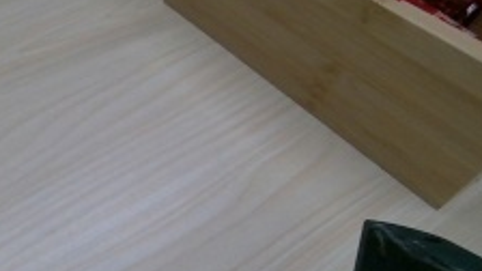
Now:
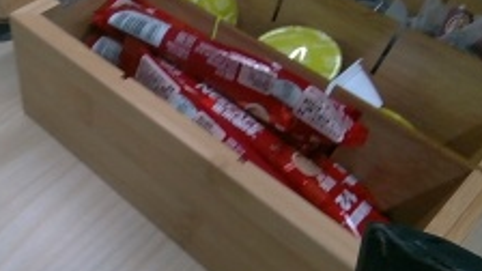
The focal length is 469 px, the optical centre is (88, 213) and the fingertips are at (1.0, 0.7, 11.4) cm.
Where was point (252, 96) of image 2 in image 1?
out of view
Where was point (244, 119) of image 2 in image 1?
out of view
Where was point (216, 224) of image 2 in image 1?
[357, 70]
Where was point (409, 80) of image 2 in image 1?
out of view
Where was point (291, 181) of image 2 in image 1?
[444, 20]
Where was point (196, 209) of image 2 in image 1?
[338, 58]
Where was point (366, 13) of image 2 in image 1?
out of view
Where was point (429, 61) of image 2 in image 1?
out of view
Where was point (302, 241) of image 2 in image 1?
[453, 61]
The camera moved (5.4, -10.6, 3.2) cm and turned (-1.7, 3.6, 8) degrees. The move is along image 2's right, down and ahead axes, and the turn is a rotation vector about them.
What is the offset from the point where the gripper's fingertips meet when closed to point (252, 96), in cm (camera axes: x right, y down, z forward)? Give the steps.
Match in image 1: out of view, so can't triangulate
Depth ≈ 21.8 cm
Right of the camera = (x - centre x) * depth / focal length = (252 - 88) * 21.8 / 469 = 7.6 cm
Down from the camera = (y - centre y) * depth / focal length = (96 - 213) * 21.8 / 469 = -5.4 cm
Offset = (right, down, depth) - fingertips = (7.6, -5.4, 21.8) - (1.0, 0.7, 11.4) = (6.6, -6.1, 10.4) cm
Is that point where the fingertips would close? no
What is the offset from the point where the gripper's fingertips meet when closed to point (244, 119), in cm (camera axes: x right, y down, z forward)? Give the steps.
Match in image 1: out of view, so can't triangulate
Depth ≈ 21.9 cm
Right of the camera = (x - centre x) * depth / focal length = (244 - 88) * 21.9 / 469 = 7.3 cm
Down from the camera = (y - centre y) * depth / focal length = (119 - 213) * 21.9 / 469 = -4.4 cm
Offset = (right, down, depth) - fingertips = (7.3, -4.4, 21.9) - (1.0, 0.7, 11.4) = (6.3, -5.1, 10.5) cm
Is that point where the fingertips would close? no
